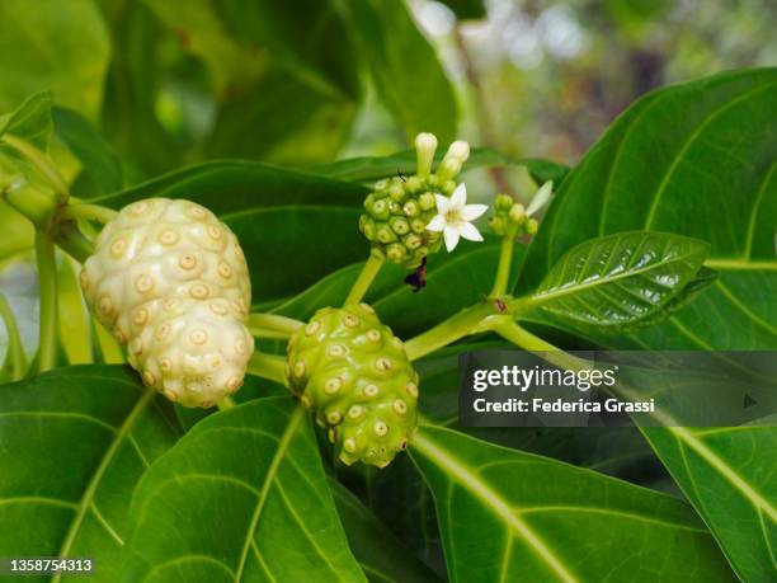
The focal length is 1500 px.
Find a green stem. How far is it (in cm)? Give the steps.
Location: (47, 301)
Endpoints: (46, 233), (47, 370)
Size in pixels = √((47 - 46)² + (370 - 233)²) = 137 px
Actual size ≈ 5.1 cm
Distance = focal length · actual size / size in pixels = 1500 · 5.1 / 137 = 55.8 cm
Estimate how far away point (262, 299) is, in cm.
59.3
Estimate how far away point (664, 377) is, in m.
0.56
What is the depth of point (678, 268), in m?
0.49
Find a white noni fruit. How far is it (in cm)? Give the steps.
Location: (173, 297)
Endpoints: (132, 203), (216, 402)
Size in pixels = √((216 - 132)² + (402 - 203)²) = 216 px
Actual size ≈ 7.1 cm
Distance = focal length · actual size / size in pixels = 1500 · 7.1 / 216 = 49.3 cm
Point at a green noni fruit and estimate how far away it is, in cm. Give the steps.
Location: (356, 382)
Endpoints: (320, 310), (392, 459)
Size in pixels = √((392 - 320)² + (459 - 310)²) = 165 px
Actual size ≈ 5.5 cm
Distance = focal length · actual size / size in pixels = 1500 · 5.5 / 165 = 50.0 cm
